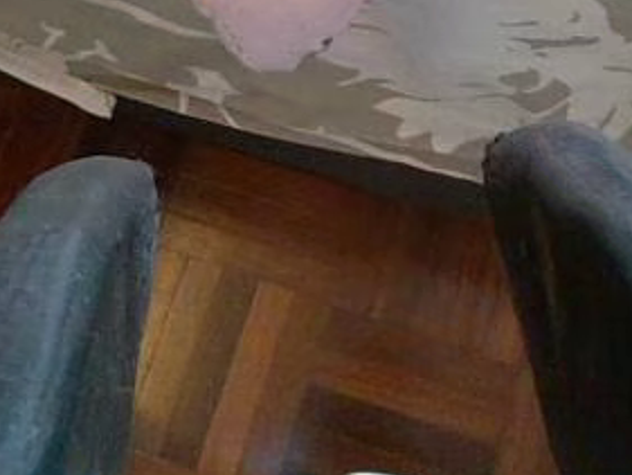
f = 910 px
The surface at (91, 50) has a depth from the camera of 378 mm.
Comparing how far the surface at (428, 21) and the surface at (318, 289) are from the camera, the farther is the surface at (318, 289).
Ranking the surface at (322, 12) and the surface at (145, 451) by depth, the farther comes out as the surface at (145, 451).
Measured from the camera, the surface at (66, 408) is 62 mm away.
